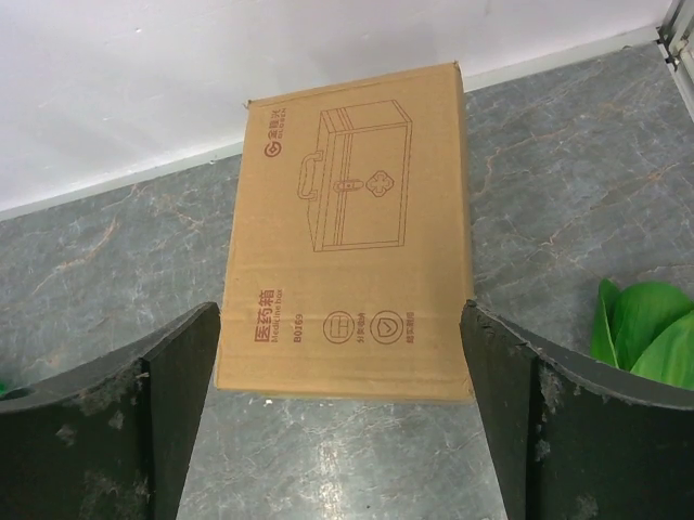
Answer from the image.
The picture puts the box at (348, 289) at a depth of 29.5 centimetres.
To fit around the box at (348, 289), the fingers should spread 18.2 centimetres.
